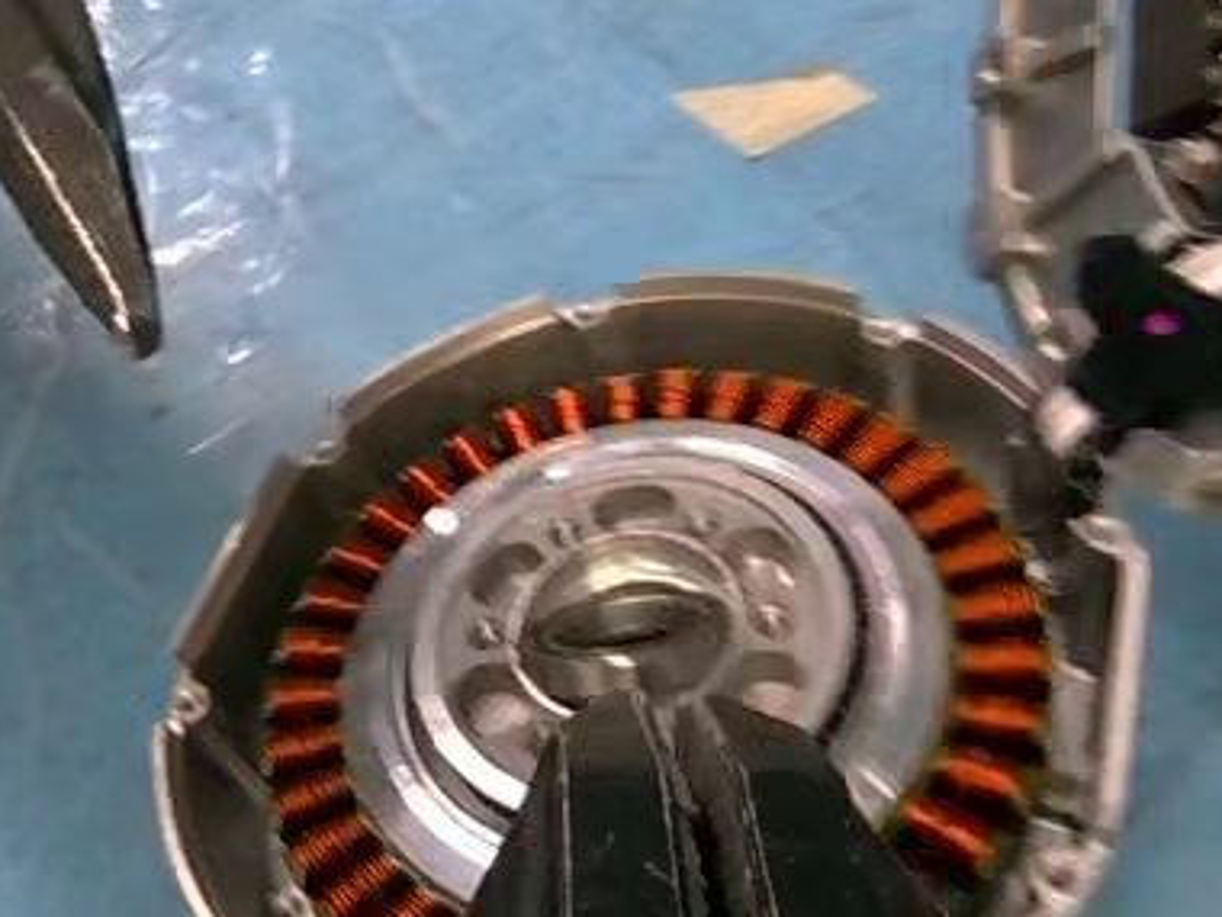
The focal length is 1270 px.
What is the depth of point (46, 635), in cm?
18.4
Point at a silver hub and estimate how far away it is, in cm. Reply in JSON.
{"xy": [619, 609], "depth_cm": 12.7}
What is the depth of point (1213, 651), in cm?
13.7
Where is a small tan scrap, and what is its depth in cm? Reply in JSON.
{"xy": [770, 111], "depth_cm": 21.2}
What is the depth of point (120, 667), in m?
0.18
